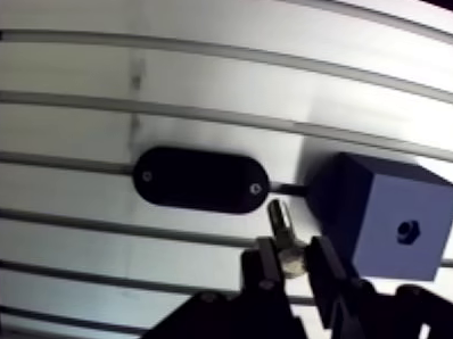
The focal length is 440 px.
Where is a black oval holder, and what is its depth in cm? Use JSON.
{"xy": [200, 180], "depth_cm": 32.6}
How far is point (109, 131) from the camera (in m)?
0.323
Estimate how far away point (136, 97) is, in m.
0.315
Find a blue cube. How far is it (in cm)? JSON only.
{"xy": [388, 215], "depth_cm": 27.8}
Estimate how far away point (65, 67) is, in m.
0.305
